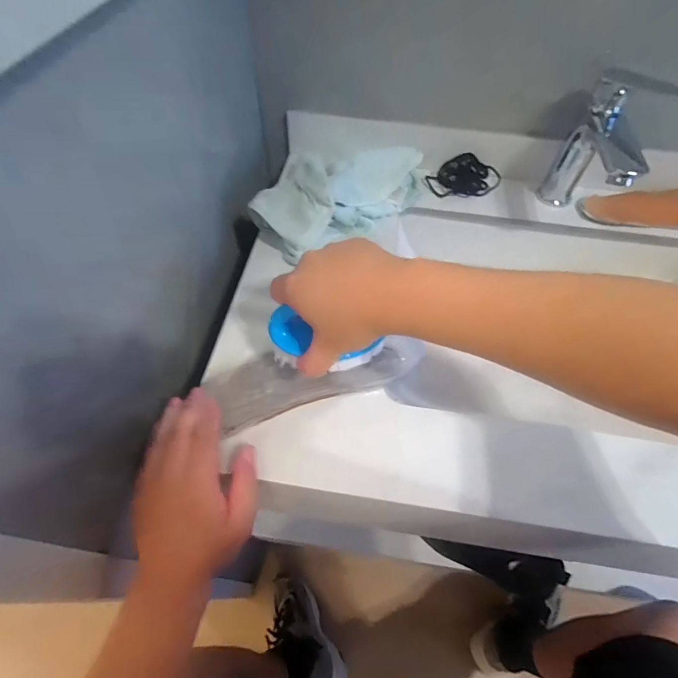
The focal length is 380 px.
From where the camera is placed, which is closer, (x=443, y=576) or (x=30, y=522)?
(x=30, y=522)

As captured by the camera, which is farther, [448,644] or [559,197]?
[448,644]

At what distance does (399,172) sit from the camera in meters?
0.513

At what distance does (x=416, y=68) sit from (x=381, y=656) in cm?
125.8

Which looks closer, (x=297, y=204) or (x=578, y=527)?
(x=578, y=527)

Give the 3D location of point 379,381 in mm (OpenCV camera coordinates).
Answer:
(41, 43, 389)

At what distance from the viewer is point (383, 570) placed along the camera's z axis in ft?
3.264

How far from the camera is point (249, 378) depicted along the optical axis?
1.237 feet

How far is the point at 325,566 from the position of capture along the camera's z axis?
1.012 metres

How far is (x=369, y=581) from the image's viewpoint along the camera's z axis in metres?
0.988

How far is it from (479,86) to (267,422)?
655 millimetres

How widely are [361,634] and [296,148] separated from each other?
3.528 feet

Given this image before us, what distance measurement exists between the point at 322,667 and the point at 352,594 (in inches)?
7.90

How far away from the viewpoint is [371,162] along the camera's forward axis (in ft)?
1.677

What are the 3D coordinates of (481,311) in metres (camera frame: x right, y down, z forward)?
(0.098, -0.019, 0.266)

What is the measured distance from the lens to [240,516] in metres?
0.310

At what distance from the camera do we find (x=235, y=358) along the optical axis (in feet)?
1.298

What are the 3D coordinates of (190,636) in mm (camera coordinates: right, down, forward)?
(-110, 220, 285)

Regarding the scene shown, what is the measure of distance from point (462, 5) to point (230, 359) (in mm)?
644

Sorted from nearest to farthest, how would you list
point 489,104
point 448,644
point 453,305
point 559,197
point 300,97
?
1. point 453,305
2. point 559,197
3. point 489,104
4. point 300,97
5. point 448,644

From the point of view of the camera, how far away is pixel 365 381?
38.7 centimetres

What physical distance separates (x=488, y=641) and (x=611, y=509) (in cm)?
81.4

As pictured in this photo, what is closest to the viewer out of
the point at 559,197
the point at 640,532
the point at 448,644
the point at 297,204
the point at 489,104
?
the point at 640,532
